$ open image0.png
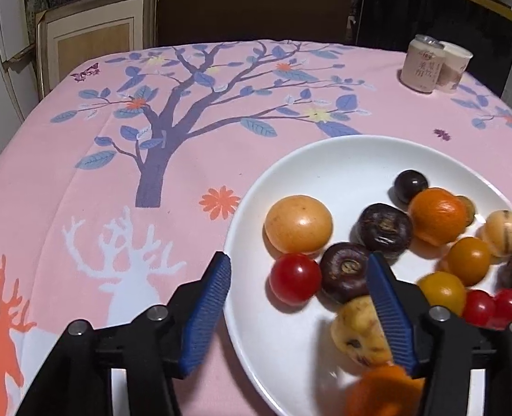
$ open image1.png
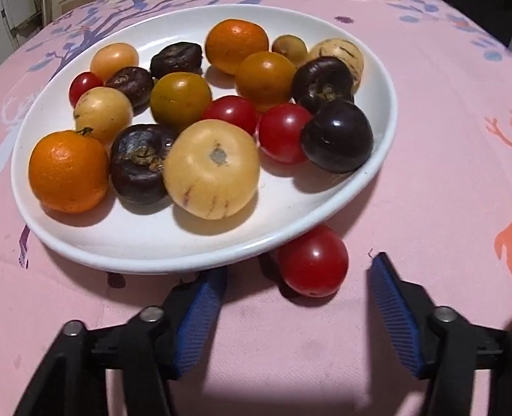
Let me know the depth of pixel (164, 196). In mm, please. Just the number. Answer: 133
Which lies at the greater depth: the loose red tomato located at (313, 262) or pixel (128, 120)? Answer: pixel (128, 120)
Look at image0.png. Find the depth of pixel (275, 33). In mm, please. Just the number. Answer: 1052
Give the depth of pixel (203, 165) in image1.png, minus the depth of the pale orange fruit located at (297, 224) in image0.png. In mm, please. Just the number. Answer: -64
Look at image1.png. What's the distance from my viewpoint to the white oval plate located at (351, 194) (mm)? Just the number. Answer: 104
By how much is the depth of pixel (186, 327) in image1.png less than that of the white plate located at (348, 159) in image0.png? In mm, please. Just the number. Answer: 152
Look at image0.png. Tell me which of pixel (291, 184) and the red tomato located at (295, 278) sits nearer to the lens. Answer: red tomato located at (295, 278)
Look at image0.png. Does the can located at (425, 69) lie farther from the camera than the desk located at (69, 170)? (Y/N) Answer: Y.
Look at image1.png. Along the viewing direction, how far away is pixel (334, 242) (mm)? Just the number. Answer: 109
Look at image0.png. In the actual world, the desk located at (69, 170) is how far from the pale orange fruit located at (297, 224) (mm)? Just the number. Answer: 235
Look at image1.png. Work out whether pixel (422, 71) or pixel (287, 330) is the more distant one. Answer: pixel (422, 71)
